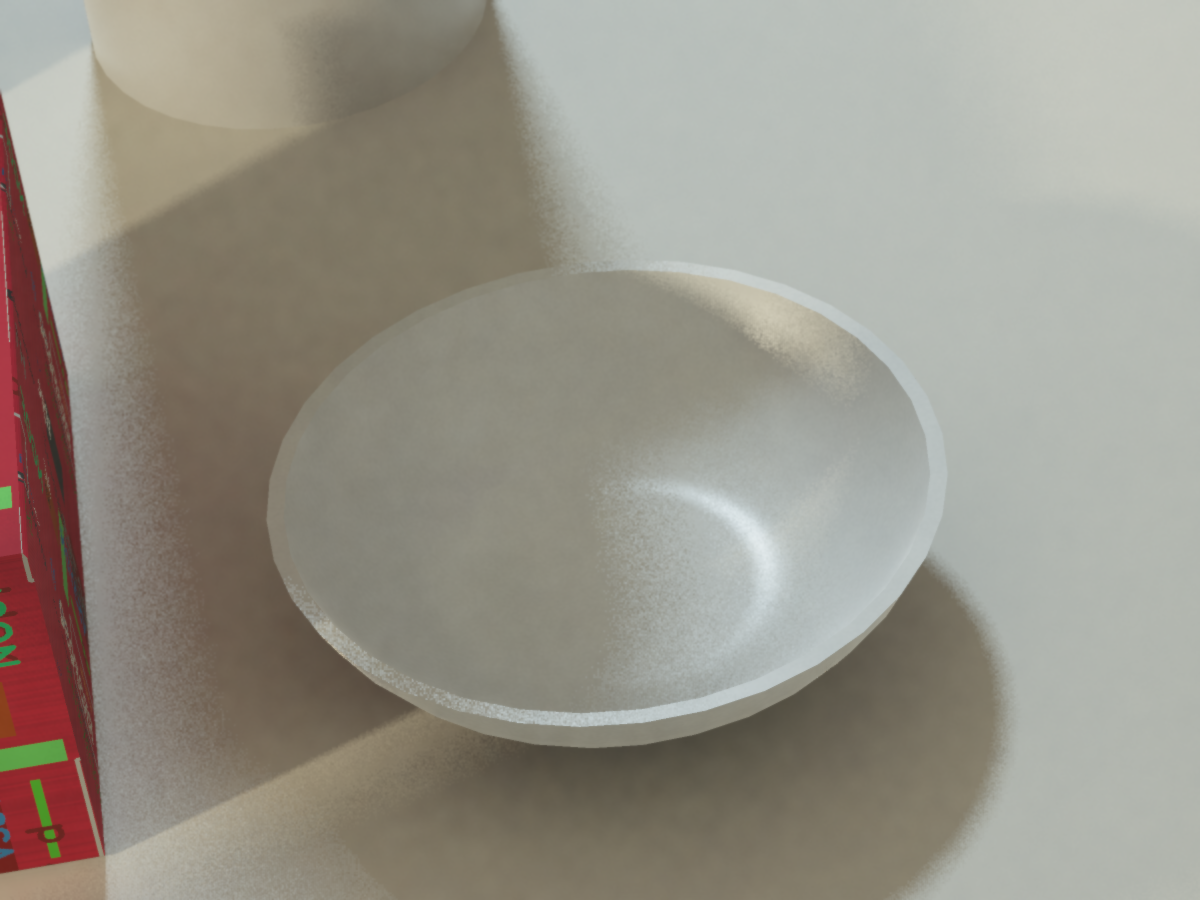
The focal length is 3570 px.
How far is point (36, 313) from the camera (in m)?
0.653
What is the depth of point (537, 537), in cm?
65.3
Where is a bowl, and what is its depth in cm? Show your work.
Location: (607, 500)
Endpoints: (276, 564), (943, 442)
Apparent size = √((943 − 276)² + (564 − 442)²) = 678 px
True size ≈ 11.8 cm
Distance from the camera = focal length × true size ÷ apparent size = 3570 × 11.8 ÷ 678 = 62.1 cm
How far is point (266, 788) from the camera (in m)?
0.618
